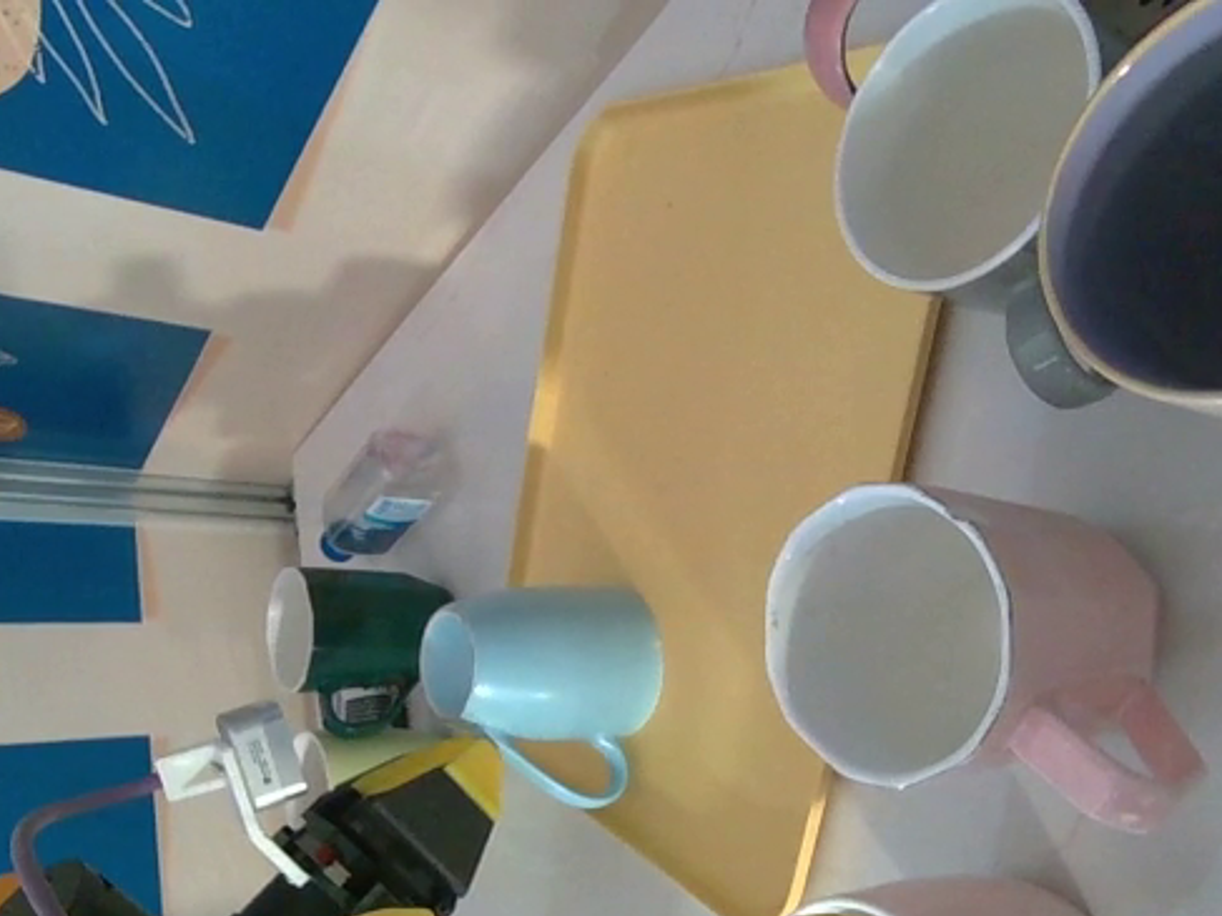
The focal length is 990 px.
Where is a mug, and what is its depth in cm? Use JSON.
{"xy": [952, 628], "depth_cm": 34.5}
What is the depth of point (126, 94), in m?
0.537
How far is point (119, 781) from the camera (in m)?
0.870
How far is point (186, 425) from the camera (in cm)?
87.6
